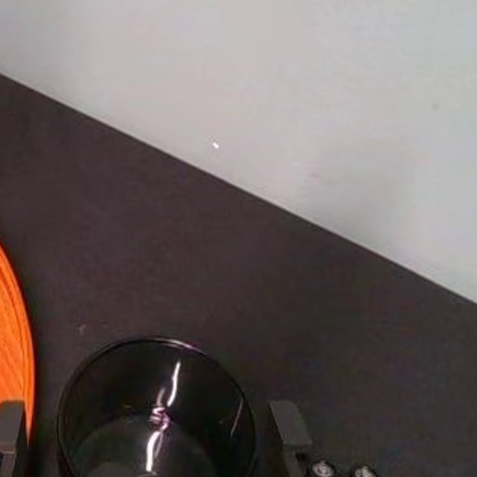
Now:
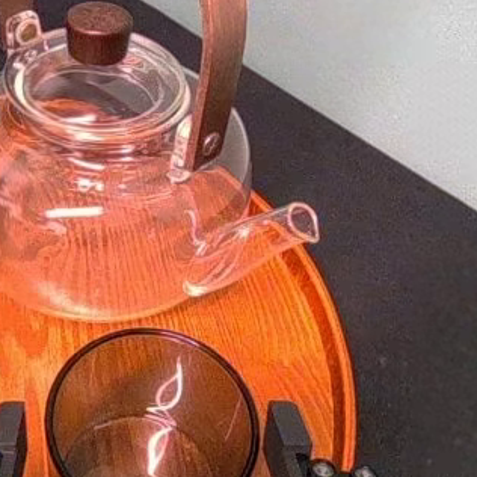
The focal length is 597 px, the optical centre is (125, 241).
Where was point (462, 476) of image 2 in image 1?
[151, 422]
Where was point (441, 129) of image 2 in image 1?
[135, 87]
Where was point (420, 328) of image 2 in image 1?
[120, 287]
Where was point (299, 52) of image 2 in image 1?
[2, 31]
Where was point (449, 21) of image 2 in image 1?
out of view
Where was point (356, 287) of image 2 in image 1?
[61, 260]
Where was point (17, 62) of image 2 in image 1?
out of view
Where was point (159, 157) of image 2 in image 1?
out of view
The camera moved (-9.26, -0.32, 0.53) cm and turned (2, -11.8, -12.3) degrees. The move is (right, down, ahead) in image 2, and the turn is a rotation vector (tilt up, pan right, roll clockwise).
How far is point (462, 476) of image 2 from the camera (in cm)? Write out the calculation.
Match in image 1: (151, 422)
Lens distortion: small
Without the rotation = (151, 422) rotated by (-2, 11.8, 12.3) degrees = (234, 464)
Shift in x = 234 - 462 = -228 px
Pixels from centre = 234 - 125 = 109 px
Depth = (focal length * move right - pixels from centre * move ahead) / shift = (597 * (-9.26) - 109 * 0.53) / (-228) = (-5528.22 - 57.77) / (-228) = -5585.99 / (-228) = 24.5 cm
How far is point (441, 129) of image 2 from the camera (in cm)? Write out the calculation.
Match in image 1: (135, 87)
Lens distortion: small
Without the rotation = (135, 87) rotated by (-2, 11.8, 12.3) degrees = (290, 124)
Shift in x = 290 - 441 = -151 px
Pixels from centre = 290 - 125 = 165 px
Depth = (focal length * move right - pixels from centre * move ahead) / shift = (597 * (-9.26) - 165 * 0.53) / (-151) = (-5528.22 - 87.45) / (-151) = -5615.67 / (-151) = 37.2 cm
